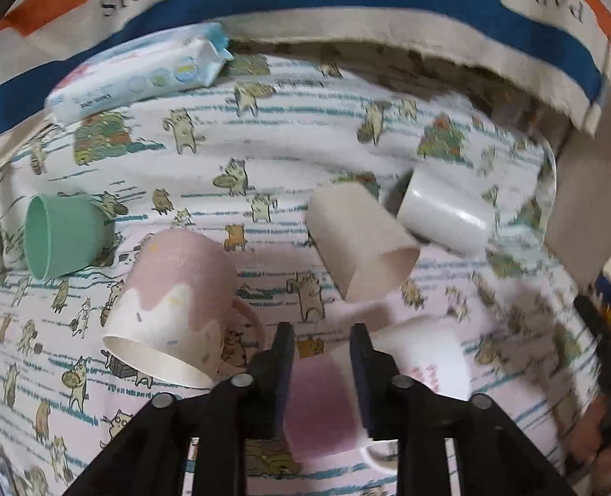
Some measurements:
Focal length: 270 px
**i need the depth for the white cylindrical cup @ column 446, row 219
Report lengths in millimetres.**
266 mm

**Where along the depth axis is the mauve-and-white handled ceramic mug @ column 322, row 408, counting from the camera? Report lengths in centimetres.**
11.1 cm

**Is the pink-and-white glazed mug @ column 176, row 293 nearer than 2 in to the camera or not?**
no

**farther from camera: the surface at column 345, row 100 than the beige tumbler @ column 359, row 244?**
yes

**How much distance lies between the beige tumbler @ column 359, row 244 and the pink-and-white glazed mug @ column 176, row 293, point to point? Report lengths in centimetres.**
13.5 cm

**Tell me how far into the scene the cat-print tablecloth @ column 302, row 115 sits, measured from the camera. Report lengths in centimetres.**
24.3 cm

